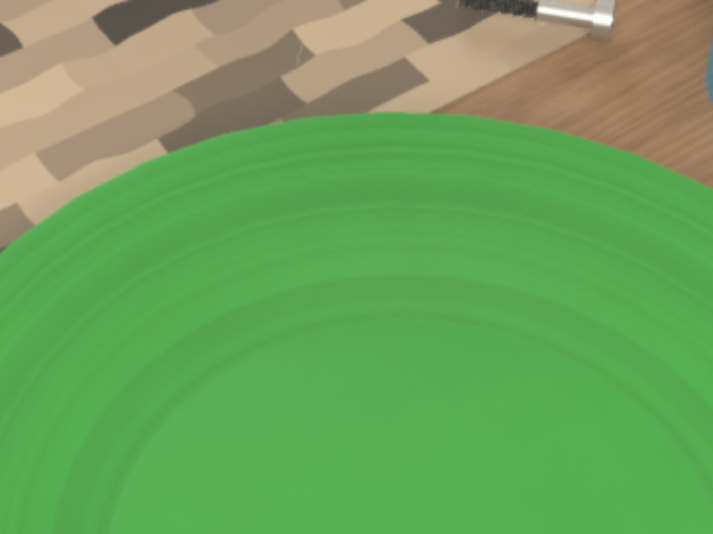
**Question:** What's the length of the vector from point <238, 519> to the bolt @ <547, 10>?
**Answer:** 17.6 cm

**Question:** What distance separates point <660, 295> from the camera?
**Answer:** 49.7 cm

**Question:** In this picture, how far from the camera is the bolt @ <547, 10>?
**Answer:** 56.7 cm

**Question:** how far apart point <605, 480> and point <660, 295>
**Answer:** 4.9 cm

